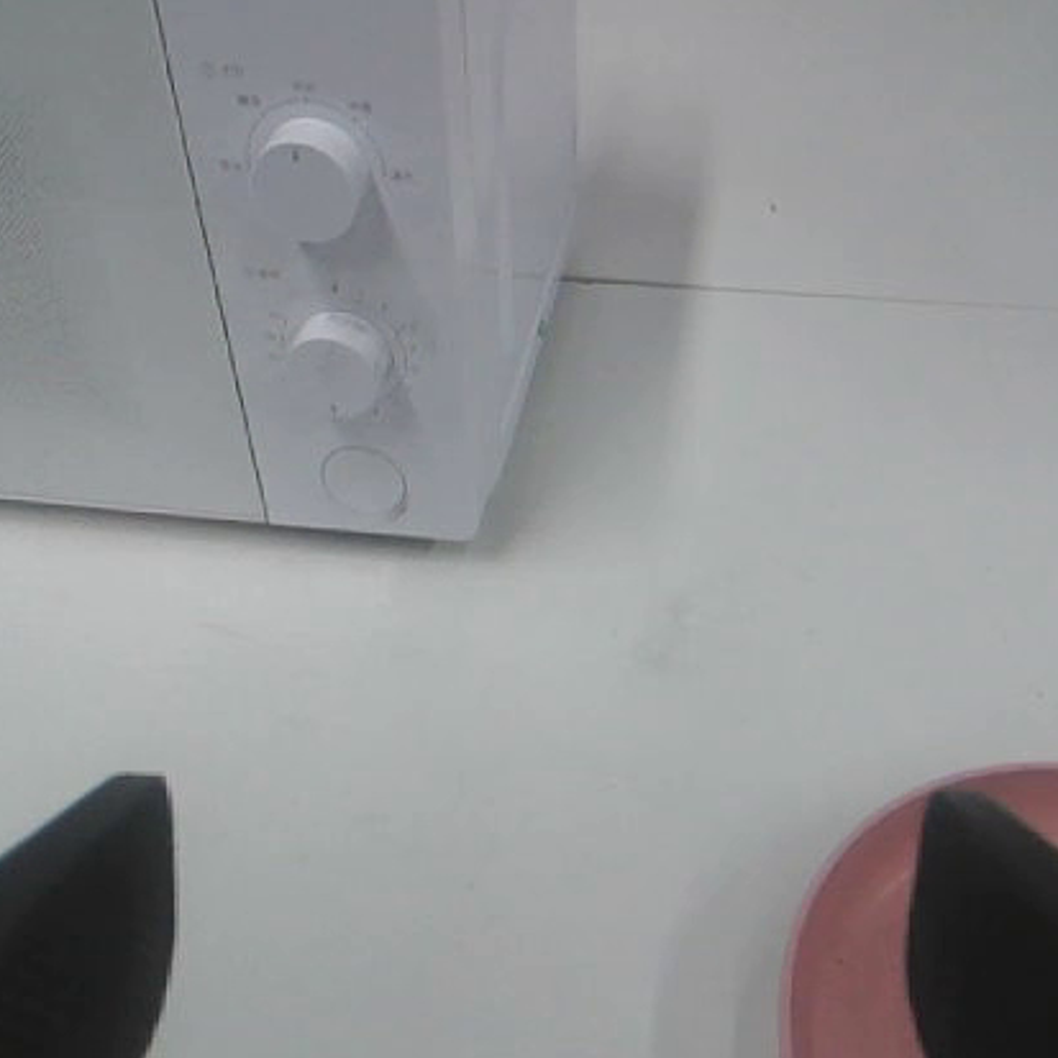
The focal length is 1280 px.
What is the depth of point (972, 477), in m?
0.594
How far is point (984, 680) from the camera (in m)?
0.503
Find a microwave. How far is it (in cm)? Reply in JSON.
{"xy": [154, 242], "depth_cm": 46.9}
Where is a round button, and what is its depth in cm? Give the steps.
Position in the image: (308, 175)
Endpoints: (283, 232), (332, 122)
Size in pixels = sqrt((332 - 283)**2 + (232 - 122)**2) = 120 px
Real size ~ 4.0 cm
Distance from the camera = focal length * real size / size in pixels = 1280 * 4.0 / 120 = 42.7 cm
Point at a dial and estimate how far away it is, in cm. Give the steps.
Position in the image: (341, 357)
Endpoints: (301, 330), (386, 396)
Size in pixels = sqrt((386 - 301)**2 + (396 - 330)**2) = 108 px
Real size ~ 3.9 cm
Distance from the camera = focal length * real size / size in pixels = 1280 * 3.9 / 108 = 46.2 cm
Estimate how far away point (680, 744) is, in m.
0.482
